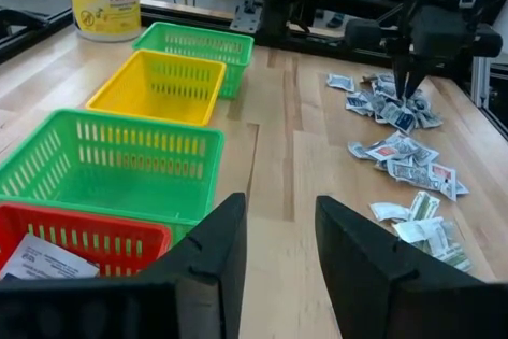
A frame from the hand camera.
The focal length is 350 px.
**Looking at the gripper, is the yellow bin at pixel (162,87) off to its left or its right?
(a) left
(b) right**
a

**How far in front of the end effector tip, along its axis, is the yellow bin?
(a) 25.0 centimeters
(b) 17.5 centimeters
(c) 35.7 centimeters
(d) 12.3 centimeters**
c

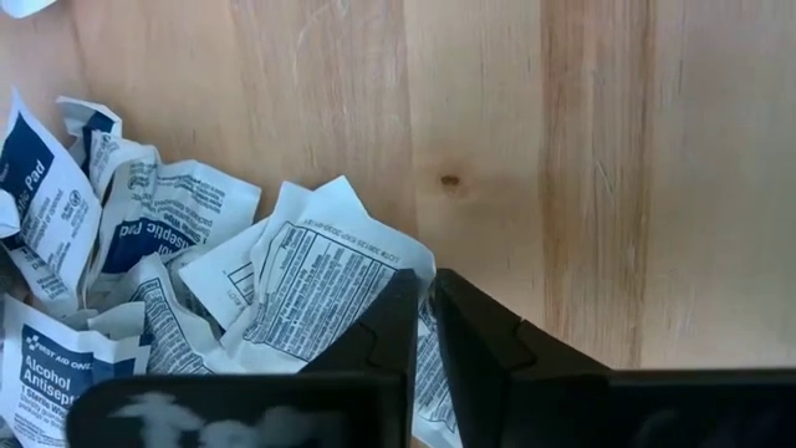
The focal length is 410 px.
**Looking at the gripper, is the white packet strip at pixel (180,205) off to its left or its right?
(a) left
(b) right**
a

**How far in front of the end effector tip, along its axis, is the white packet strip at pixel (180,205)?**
0.7 centimeters

